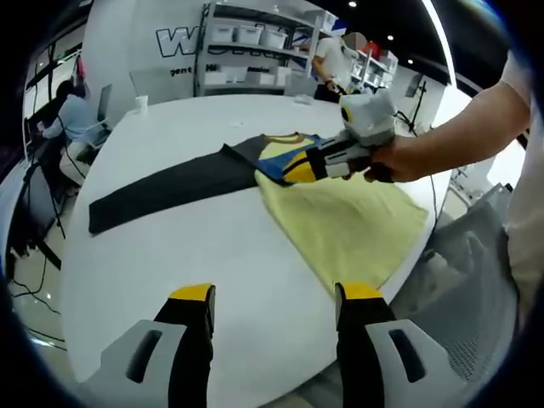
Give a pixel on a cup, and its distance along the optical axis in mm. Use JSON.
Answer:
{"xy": [141, 102], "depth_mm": 568}

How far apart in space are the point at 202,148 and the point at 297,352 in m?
0.418

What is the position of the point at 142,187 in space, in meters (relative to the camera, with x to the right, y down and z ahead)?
(-0.236, -0.029, 0.257)

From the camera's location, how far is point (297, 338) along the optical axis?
0.142 meters

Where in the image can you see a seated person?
(73, 115)

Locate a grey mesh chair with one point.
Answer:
(476, 280)

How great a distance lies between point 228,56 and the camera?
1891 mm

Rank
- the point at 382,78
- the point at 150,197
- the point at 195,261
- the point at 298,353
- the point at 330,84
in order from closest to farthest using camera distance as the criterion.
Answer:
the point at 298,353 → the point at 195,261 → the point at 150,197 → the point at 330,84 → the point at 382,78

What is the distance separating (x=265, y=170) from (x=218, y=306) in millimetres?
250

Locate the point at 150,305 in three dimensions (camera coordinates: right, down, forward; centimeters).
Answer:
(-13.2, 10.8, 13.5)

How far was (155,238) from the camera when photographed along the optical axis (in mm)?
197

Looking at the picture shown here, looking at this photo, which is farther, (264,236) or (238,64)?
(238,64)

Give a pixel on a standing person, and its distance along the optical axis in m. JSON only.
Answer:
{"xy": [327, 64], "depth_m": 1.197}

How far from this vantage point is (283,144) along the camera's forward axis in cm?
44.4

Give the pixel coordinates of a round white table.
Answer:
(212,280)

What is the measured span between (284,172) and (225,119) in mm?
407

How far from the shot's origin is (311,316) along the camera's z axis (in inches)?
6.39

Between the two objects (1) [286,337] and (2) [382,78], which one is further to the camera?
(2) [382,78]

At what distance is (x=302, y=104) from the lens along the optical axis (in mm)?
986

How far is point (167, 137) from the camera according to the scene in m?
0.413

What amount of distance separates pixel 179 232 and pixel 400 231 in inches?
14.56

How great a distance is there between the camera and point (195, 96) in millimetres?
2040
